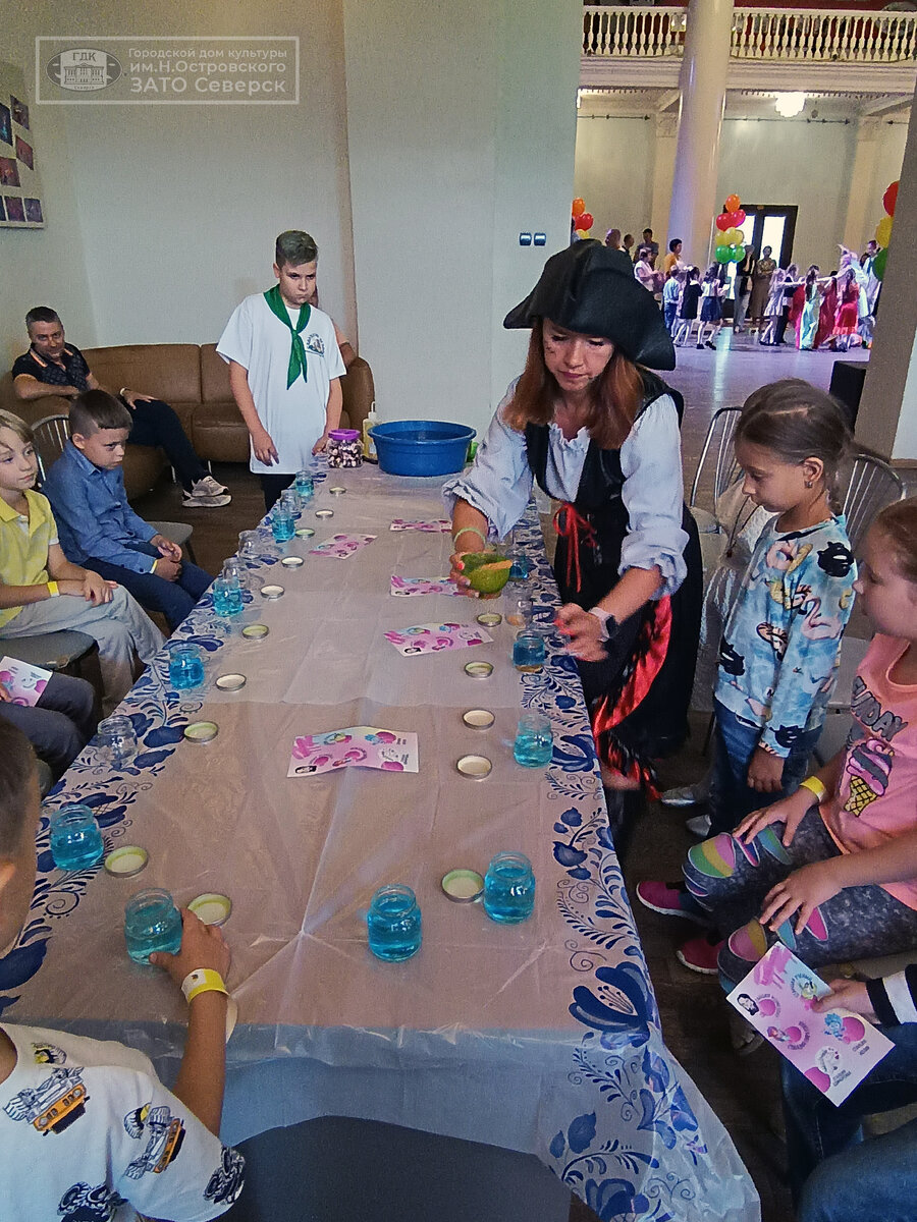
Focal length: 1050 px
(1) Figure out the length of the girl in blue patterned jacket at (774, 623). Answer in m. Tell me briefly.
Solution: 1.14 metres.
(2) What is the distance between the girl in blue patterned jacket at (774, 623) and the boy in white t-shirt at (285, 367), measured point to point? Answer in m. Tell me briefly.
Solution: 2.05 metres
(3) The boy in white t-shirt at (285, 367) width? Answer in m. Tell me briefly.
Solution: 0.40 metres, roughly.
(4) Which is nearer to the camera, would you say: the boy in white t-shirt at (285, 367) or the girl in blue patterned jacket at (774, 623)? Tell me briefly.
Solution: The girl in blue patterned jacket is nearer the lens.
